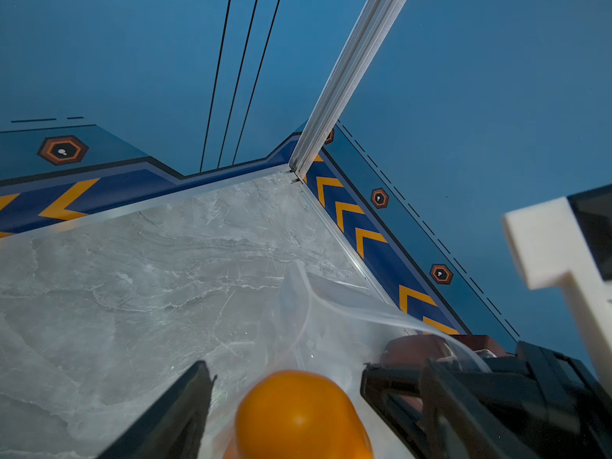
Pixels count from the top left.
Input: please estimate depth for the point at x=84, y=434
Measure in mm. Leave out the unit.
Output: 297
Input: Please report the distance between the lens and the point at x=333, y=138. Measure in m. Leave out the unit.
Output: 0.624
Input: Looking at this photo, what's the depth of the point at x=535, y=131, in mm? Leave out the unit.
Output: 364
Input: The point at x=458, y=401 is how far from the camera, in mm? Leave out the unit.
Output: 75
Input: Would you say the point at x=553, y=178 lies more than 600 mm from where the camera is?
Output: No
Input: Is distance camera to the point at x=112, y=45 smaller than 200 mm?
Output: No
